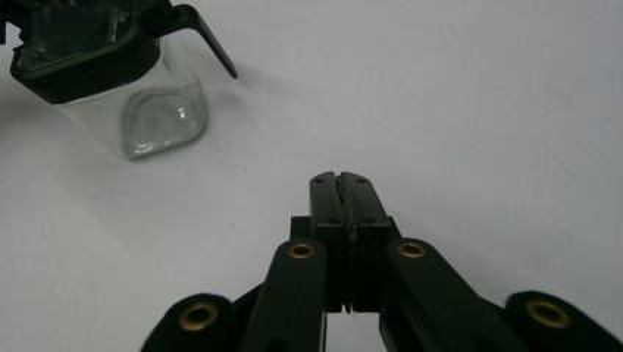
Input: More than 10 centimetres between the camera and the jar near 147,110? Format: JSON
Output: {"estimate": true}
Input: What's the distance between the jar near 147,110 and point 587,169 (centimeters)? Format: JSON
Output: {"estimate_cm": 27.7}
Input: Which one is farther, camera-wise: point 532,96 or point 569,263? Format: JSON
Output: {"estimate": "point 532,96"}
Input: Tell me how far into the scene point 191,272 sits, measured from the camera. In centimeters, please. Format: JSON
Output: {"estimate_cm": 18.6}
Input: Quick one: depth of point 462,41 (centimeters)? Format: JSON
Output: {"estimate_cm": 24.4}
